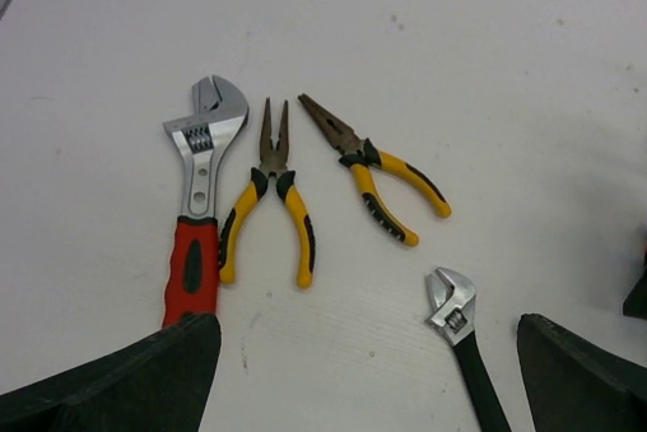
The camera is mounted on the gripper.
Operator: Is the black-handled adjustable wrench at pixel (x=475, y=380) more or less of a hazard to an arm working on the left side of the view than to one on the right?
Robot: less
Operator: Scanning upward from the bottom edge of the image, which of the red-handled adjustable wrench at pixel (x=195, y=219) or the black-handled adjustable wrench at pixel (x=475, y=380) do you hit last?
Robot: the red-handled adjustable wrench
Operator: Counting sideways only, which of the red-handled adjustable wrench at pixel (x=195, y=219) or the black-handled adjustable wrench at pixel (x=475, y=380) sits farther from the left side of the frame?
Robot: the black-handled adjustable wrench
